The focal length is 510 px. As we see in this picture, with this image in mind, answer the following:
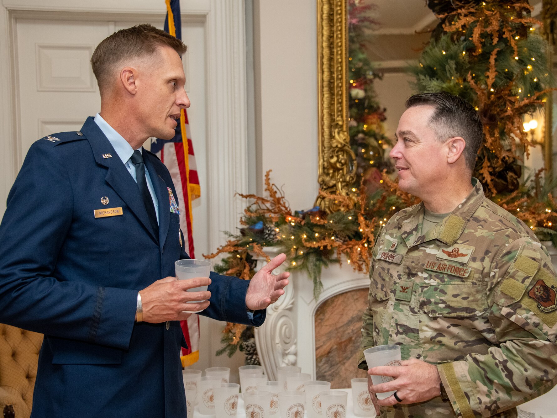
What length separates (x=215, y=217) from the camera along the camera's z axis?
3.44 m

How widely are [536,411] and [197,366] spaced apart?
2191mm

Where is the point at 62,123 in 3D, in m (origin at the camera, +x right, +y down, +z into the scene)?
(-1.46, -0.58, 3.45)

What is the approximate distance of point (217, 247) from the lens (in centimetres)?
329

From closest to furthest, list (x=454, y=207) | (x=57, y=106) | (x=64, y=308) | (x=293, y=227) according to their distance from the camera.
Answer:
(x=64, y=308) → (x=454, y=207) → (x=293, y=227) → (x=57, y=106)

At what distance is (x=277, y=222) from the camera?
2973 mm

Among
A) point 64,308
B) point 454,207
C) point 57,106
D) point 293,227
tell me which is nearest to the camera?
point 64,308

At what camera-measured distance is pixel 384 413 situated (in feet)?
5.32

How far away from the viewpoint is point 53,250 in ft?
4.26

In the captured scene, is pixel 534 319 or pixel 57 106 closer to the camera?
pixel 534 319

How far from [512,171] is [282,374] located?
6.22 feet

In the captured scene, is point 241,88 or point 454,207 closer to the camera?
point 454,207

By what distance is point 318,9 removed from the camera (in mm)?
3272

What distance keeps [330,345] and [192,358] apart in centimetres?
81

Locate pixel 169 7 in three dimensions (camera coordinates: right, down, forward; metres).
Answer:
(-0.61, -1.14, 2.87)

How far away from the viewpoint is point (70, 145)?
1424 mm

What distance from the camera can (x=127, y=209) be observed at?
1.43 metres

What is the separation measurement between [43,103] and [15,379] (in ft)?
5.81

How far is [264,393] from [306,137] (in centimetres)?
190

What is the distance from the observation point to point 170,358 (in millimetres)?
1480

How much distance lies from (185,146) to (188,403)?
5.09 ft

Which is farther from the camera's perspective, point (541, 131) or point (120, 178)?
point (541, 131)

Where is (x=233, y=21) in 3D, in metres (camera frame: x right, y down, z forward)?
(-0.30, -1.26, 3.43)
